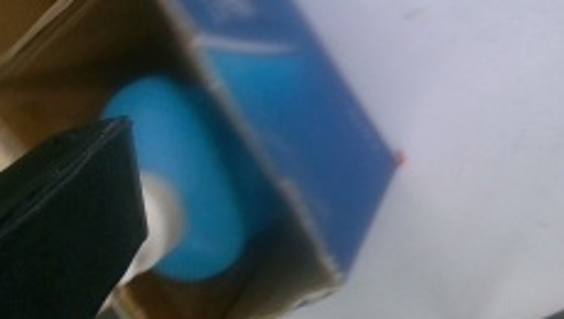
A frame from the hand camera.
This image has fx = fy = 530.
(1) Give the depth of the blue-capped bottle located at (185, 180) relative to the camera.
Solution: 20.1 centimetres or so.
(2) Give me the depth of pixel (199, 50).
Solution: About 19.5 centimetres.
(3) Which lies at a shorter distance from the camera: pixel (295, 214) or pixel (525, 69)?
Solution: Pixel (295, 214) is nearer the lens.
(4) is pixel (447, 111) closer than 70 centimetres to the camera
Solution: yes
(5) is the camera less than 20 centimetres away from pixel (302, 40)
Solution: no
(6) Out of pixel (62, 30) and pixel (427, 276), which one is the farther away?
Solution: Looks like pixel (427, 276).
